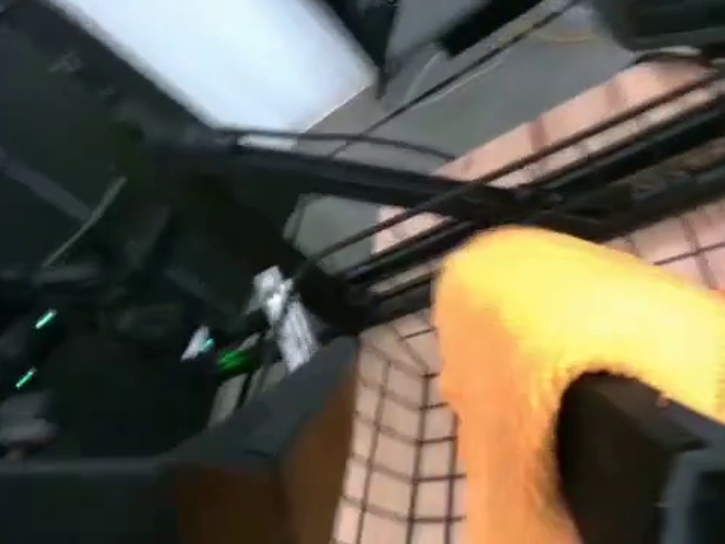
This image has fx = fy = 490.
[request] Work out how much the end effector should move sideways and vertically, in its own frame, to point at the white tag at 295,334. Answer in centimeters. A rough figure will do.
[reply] left 10 centimeters, down 13 centimeters
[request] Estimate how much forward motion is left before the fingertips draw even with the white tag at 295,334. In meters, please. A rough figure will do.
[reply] 0.26 meters
